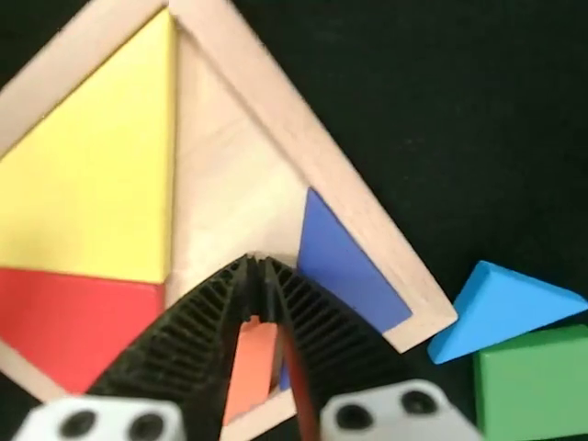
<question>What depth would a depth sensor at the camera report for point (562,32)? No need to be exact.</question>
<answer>10 cm</answer>
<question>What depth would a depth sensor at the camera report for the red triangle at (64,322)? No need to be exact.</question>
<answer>13 cm</answer>
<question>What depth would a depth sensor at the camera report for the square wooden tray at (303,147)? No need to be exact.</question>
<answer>11 cm</answer>
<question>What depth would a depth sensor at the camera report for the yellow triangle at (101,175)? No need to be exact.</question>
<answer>11 cm</answer>
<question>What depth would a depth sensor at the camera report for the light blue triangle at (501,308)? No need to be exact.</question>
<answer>12 cm</answer>
